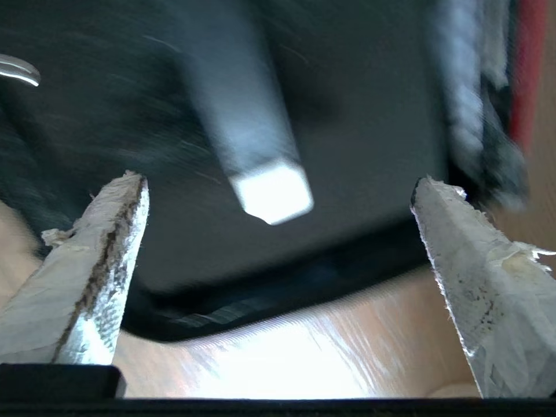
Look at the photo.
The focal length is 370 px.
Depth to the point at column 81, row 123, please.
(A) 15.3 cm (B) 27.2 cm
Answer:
(A)
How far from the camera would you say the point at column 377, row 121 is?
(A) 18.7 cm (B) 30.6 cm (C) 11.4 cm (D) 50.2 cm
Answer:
(A)
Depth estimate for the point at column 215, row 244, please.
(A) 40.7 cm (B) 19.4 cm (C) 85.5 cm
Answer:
(B)
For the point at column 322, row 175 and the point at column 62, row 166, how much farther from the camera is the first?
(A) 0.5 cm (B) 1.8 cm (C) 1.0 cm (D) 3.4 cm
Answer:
(D)
